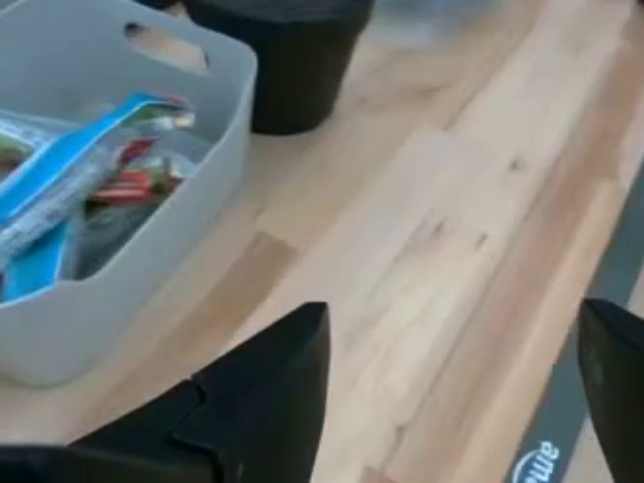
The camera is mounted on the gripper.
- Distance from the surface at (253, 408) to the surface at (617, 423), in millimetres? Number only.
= 53
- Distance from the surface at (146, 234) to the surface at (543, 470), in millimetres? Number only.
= 220
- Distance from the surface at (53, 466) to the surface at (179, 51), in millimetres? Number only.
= 390
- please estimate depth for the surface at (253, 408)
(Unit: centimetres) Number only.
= 7.1
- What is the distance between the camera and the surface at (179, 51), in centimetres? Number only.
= 40.0
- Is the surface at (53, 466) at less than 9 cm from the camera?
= yes
